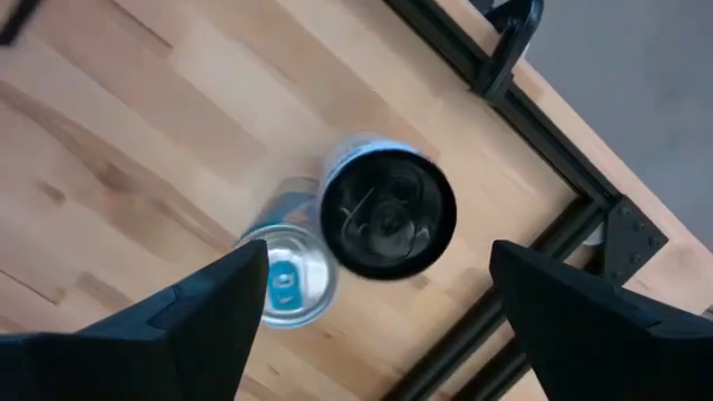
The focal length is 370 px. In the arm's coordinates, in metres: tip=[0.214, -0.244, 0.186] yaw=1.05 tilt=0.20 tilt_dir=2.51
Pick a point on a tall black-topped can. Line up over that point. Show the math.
Tall black-topped can: at (387, 215)
Spot straight below the gripper: (380, 231)
Gap right in the image ≈ 0.002 m
Gap up in the image ≈ 0.006 m
Image right, in the arm's axes = (cos(yaw), sin(yaw)) = (cos(1.05), sin(1.05)) = (0.498, 0.867)
Image up, in the arm's axes = (-sin(yaw), cos(yaw)) = (-0.867, 0.498)
Move = gap right × image right + gap up × image up = 0.002 × (0.498, 0.867) + 0.006 × (-0.867, 0.498) = (-0.004, 0.005) m
New position = tip + move = (0.214, -0.244) + (-0.004, 0.005) = (0.210, -0.239) m
Distance to move = √((-0.004)² + 0.005²) = 0.006 m
Lined up before moving (within 0.02 m)? 0.006 < 0.02, so yes
